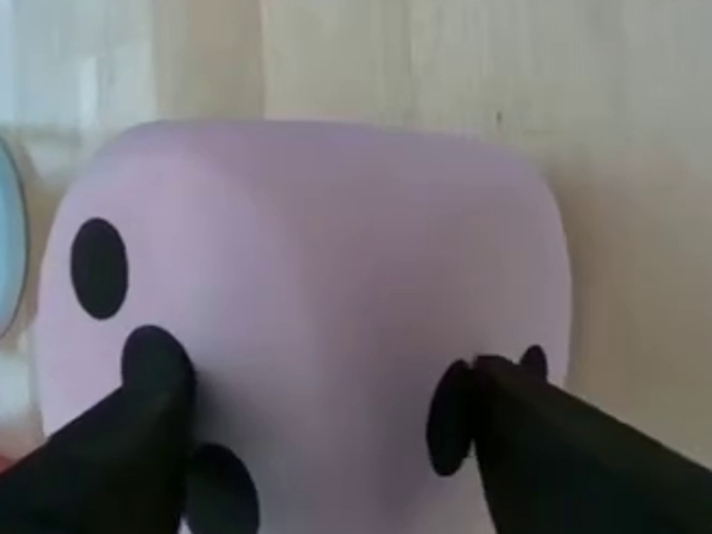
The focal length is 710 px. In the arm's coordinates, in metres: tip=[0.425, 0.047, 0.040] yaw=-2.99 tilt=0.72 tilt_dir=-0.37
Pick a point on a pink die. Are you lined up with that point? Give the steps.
Pink die: pixel (307, 346)
Where the gripper would land, going straight down: (322, 388)
Error right in the image ≈ 0.011 m (as if seen from straight overhead; perspective puts the point's pixel left of the landing spot)
Error up in the image ≈ 0.010 m
Image right, in the arm's axes = (cos(yaw), sin(yaw)) = (cos(-2.99), sin(-2.99)) = (-0.989, -0.151)
Image up, in the arm's axes = (-sin(yaw), cos(yaw)) = (0.151, -0.989)
Move = error right × image right + error up × image up = 0.011 × (-0.989, -0.151) + 0.010 × (0.151, -0.989) = (-0.009, -0.012) m
Target = tip + move = (0.425, 0.047) + (-0.009, -0.012) = (0.416, 0.035) m
Length of the move = √((-0.009)² + (-0.012)²) = 0.015 m
Lined up (within 0.02 m)? 0.015 < 0.02, so yes
